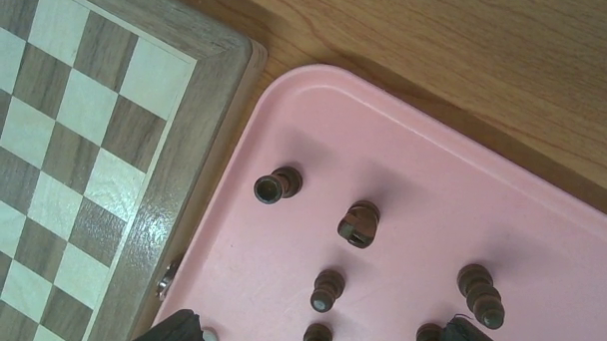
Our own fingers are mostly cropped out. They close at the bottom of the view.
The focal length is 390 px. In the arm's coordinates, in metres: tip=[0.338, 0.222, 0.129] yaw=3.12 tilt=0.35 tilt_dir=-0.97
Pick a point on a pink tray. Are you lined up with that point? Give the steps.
Pink tray: at (457, 205)
Going straight down, the gripper lands at: (362, 247)
Gap right in the image ≈ 0.042 m
Gap up in the image ≈ 0.014 m
Image right, in the arm's axes = (cos(yaw), sin(yaw)) = (cos(3.12), sin(3.12)) = (-1.000, 0.022)
Image up, in the arm's axes = (-sin(yaw), cos(yaw)) = (-0.022, -1.000)
Move = gap right · image right + gap up · image up = 0.042 · (-1.000, 0.022) + 0.014 · (-0.022, -1.000) = (-0.042, -0.013) m
Target = tip + move = (0.338, 0.222) + (-0.042, -0.013) = (0.296, 0.209) m
Distance to move = √((-0.042)² + (-0.013)²) = 0.044 m
Lined up (within 0.02 m)? 0.044 ≥ 0.02, so no
